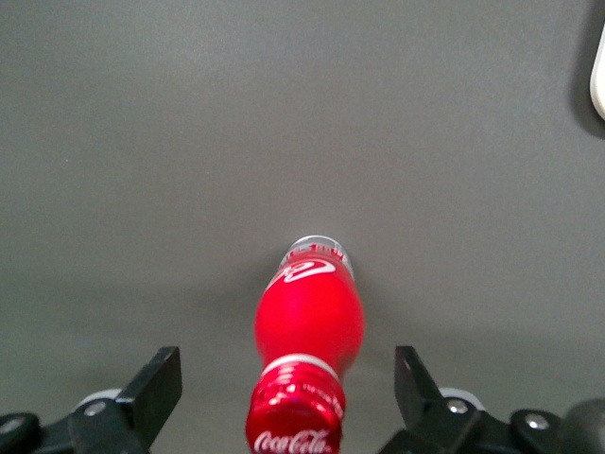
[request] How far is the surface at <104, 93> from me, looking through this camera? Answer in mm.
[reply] Maybe 263 mm.
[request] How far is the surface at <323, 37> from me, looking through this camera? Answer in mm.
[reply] Maybe 256 mm.
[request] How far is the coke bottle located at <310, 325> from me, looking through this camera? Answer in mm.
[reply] Maybe 138 mm.
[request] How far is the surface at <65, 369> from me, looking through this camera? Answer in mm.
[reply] Maybe 294 mm.
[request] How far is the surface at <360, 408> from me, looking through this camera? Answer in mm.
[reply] Maybe 293 mm.
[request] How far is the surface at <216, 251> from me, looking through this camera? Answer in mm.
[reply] Maybe 278 mm.
